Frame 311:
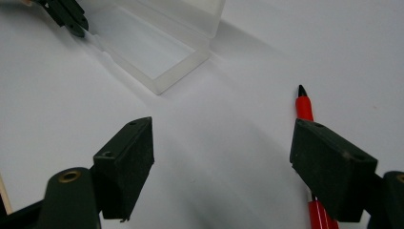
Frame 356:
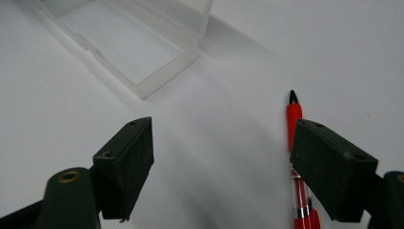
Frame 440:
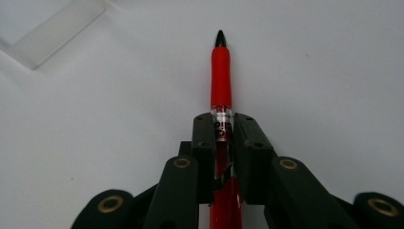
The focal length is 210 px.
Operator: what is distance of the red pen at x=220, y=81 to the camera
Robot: 98 mm.
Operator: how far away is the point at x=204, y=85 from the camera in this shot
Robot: 128 mm.
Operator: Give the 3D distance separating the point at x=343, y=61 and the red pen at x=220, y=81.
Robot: 91 mm.
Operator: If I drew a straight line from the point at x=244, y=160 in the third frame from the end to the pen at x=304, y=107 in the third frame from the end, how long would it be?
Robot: 65 mm.
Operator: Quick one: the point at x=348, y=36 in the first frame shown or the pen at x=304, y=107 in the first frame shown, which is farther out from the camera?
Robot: The point at x=348, y=36 in the first frame shown.
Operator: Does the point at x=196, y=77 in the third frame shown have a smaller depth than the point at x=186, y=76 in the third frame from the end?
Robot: Yes.
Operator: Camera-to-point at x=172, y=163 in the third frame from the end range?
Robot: 149 mm.
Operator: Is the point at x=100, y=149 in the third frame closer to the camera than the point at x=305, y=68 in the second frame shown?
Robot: Yes.
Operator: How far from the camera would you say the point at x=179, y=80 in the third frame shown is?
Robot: 130 mm.
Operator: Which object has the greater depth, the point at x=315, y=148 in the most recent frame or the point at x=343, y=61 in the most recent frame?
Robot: The point at x=343, y=61 in the most recent frame.
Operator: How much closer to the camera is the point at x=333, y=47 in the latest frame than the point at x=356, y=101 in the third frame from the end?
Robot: 40 mm.
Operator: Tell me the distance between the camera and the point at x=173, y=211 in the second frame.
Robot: 130 mm.
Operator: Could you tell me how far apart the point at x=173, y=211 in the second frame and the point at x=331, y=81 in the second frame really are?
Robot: 170 mm.
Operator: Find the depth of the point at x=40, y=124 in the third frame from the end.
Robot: 170 mm.
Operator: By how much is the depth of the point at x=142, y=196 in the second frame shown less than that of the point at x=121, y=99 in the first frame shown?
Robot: 48 mm.
